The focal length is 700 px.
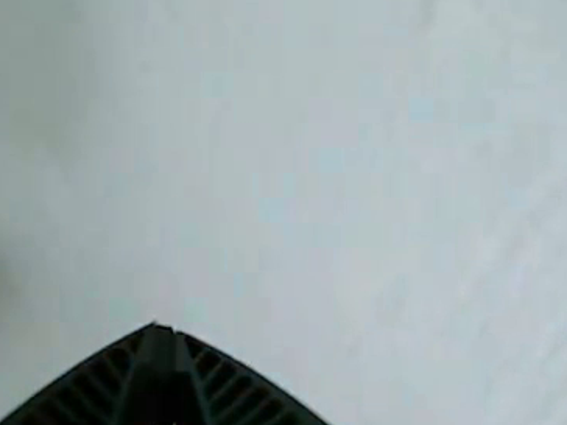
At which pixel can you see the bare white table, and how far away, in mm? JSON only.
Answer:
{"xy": [332, 106], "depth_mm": 153}

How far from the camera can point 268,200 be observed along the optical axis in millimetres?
158

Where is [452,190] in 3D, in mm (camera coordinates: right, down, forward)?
(37, -5, 161)

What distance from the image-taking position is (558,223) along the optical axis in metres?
0.166

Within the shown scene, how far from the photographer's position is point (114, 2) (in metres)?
0.142

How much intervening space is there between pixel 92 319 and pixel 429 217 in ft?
0.268

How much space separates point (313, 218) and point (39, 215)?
62 mm

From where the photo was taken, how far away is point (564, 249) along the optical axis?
16.8 centimetres

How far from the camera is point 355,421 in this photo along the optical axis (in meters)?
0.179

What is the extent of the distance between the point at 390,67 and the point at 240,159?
0.036 metres

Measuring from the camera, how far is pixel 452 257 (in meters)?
0.166

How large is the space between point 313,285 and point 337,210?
19 millimetres

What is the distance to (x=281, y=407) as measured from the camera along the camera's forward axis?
0.347ft

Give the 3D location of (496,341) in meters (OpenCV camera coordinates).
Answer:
(0.051, 0.031, 0.174)

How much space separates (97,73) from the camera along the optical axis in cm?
14.6
